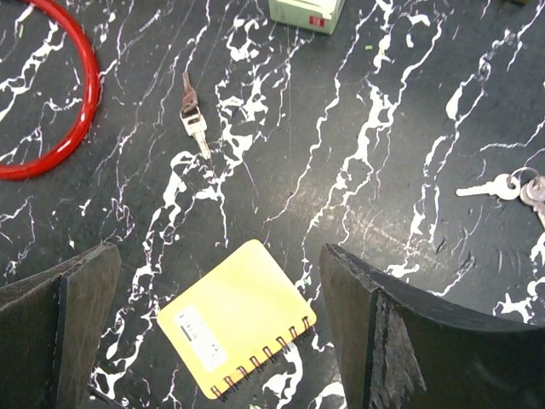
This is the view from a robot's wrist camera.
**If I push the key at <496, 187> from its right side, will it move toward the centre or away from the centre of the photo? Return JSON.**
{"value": "toward the centre"}

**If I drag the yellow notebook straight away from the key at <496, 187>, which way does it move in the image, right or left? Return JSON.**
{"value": "left"}

